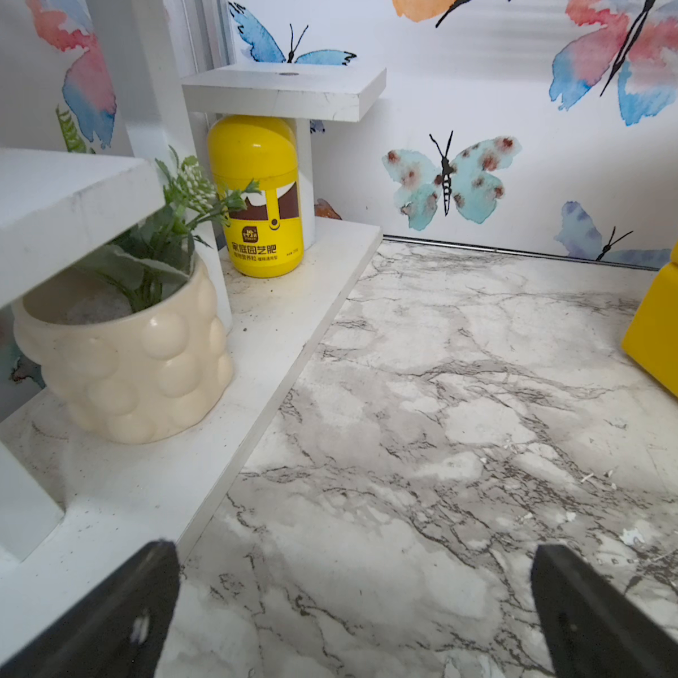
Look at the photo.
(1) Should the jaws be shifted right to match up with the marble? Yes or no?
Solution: yes
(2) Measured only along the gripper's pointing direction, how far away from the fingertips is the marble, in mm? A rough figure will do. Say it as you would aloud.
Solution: one hundred thirty-nine millimetres
